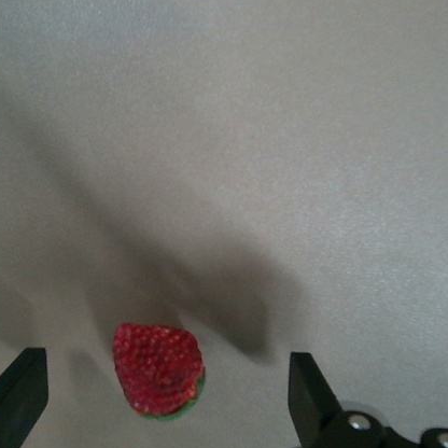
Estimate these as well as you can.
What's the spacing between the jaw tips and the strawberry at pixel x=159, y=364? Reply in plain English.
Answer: Straight-line range from the fingertips to the strawberry at pixel x=159, y=364: 1.0 in.
